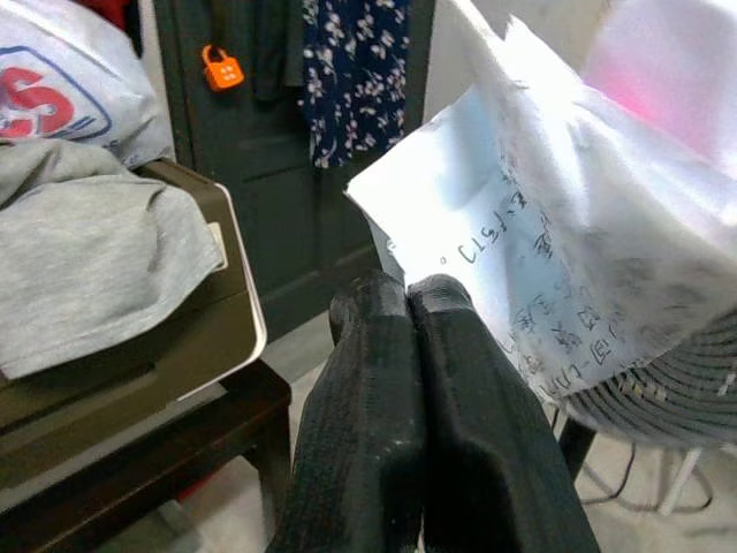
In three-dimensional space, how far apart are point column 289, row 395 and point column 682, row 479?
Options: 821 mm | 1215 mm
821 mm
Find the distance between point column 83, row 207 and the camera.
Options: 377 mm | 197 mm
377 mm
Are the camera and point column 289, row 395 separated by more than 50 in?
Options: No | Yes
No
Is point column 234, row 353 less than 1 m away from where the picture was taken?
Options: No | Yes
Yes
